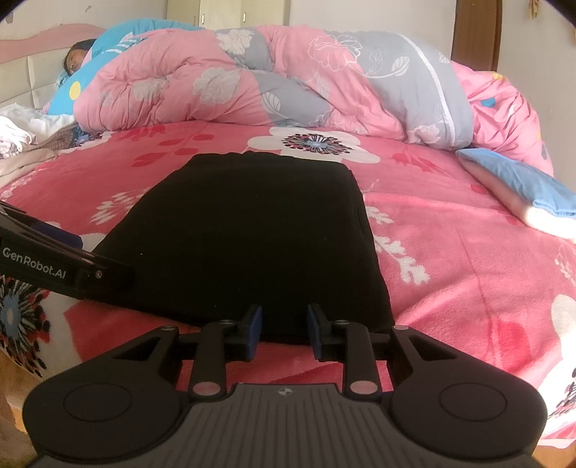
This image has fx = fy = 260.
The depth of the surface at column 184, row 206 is 9.6 inches.
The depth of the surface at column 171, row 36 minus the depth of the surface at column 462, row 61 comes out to -38.3 inches.
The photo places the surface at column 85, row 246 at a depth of 8.0 inches.
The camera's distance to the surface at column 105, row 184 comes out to 12.3 inches.
